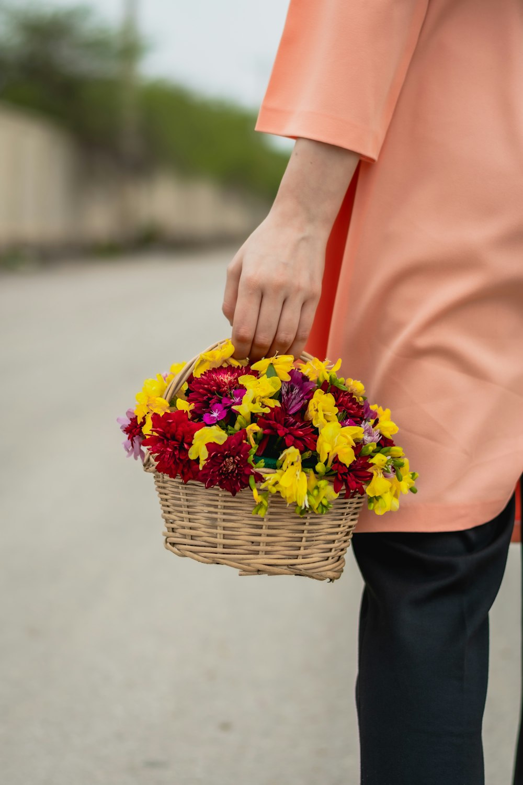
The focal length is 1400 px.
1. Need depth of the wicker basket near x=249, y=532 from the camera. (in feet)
4.5 ft
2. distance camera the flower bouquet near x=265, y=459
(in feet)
4.5 ft
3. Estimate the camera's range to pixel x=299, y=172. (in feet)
4.4 ft
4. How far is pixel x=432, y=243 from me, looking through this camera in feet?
4.4 ft
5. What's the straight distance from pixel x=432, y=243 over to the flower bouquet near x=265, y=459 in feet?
0.9 ft
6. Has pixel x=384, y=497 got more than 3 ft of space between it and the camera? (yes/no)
Yes
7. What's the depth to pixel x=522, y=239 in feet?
4.4 ft
